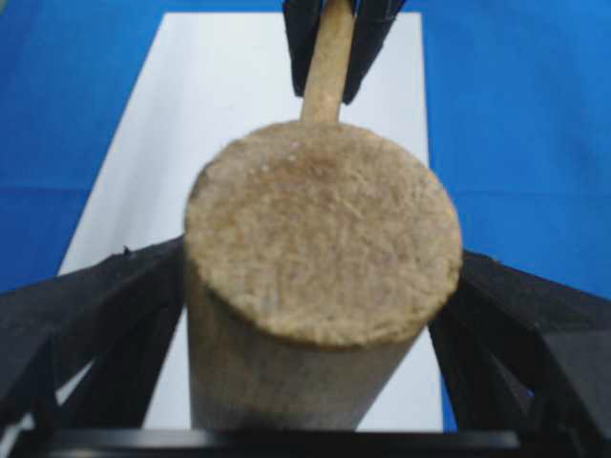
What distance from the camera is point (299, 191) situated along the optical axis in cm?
8.8

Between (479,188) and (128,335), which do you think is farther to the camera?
(479,188)

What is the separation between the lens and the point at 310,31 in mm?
213

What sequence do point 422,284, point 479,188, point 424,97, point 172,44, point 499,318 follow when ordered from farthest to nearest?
1. point 172,44
2. point 424,97
3. point 479,188
4. point 499,318
5. point 422,284

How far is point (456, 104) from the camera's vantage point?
17.20 inches

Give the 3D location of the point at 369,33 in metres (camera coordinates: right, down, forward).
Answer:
(0.026, -0.066, 0.210)

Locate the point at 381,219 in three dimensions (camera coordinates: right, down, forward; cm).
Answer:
(1.2, -0.1, 8.6)

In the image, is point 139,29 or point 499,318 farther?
point 139,29

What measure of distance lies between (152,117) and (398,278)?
39.2cm

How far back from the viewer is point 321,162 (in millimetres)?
92

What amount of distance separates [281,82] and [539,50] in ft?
0.67

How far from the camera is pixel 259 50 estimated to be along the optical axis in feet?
1.60

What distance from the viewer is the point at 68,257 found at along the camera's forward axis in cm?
36.8

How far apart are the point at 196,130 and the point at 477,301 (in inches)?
13.54

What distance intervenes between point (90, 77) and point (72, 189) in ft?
0.40

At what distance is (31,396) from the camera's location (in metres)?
0.09

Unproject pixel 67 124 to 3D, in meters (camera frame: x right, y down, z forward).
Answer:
(-0.168, -0.075, 0.450)

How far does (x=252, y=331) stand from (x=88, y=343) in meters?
0.04

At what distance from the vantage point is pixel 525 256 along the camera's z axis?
1.150ft

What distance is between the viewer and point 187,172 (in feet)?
1.33

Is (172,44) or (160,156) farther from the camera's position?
(172,44)

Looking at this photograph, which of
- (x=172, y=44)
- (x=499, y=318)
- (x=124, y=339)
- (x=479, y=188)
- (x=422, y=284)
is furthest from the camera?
(x=172, y=44)
